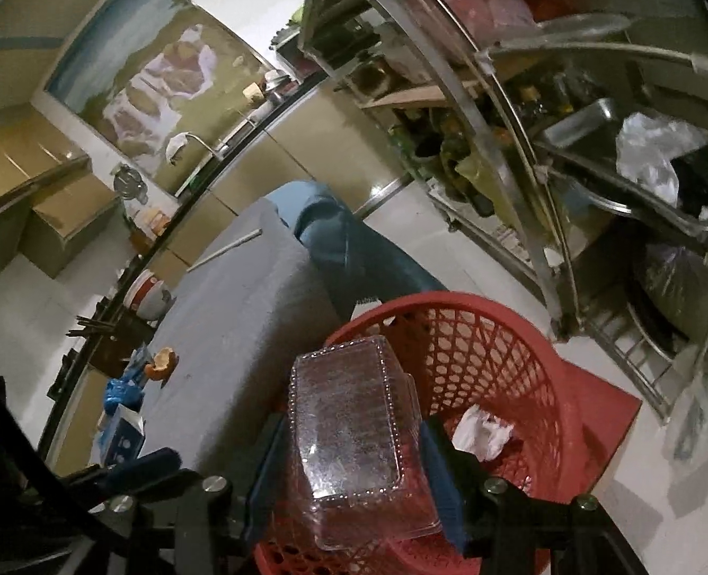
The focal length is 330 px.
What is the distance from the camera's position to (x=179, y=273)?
1.66m

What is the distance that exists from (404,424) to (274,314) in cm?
18.0

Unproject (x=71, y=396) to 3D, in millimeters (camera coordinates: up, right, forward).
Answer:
(-304, -905, 704)

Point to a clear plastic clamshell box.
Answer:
(349, 433)

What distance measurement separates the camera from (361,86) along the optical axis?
80.0cm

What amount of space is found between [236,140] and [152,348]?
1.74 meters

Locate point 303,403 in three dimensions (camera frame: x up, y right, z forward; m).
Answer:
(-0.045, -0.020, 0.119)

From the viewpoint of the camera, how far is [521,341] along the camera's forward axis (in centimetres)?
16.6

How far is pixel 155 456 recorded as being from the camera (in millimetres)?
157

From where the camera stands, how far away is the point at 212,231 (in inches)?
65.44

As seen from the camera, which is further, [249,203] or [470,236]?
[249,203]

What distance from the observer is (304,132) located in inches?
58.61

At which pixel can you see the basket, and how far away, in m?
(530,344), 0.156 m

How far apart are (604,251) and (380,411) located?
0.71 metres

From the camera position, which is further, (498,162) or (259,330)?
(498,162)

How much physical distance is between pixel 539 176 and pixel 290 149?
4.453 ft

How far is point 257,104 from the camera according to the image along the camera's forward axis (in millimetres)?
1653

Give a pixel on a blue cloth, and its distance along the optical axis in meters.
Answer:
(345, 244), 0.357 meters

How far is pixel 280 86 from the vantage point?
158.6 cm

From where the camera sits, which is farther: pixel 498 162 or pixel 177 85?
pixel 177 85
